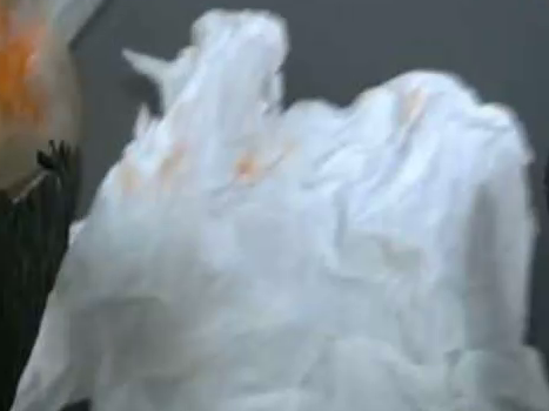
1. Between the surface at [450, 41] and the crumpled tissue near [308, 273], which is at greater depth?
the surface at [450, 41]
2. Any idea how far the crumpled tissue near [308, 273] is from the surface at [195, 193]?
roughly 0.025 metres
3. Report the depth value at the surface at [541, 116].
roughly 0.162 metres
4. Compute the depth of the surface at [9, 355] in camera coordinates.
roughly 0.092 metres
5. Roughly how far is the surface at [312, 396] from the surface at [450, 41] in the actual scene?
roughly 0.101 metres
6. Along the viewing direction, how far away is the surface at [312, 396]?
roughly 0.110 metres
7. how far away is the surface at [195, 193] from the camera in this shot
roughly 0.114 metres
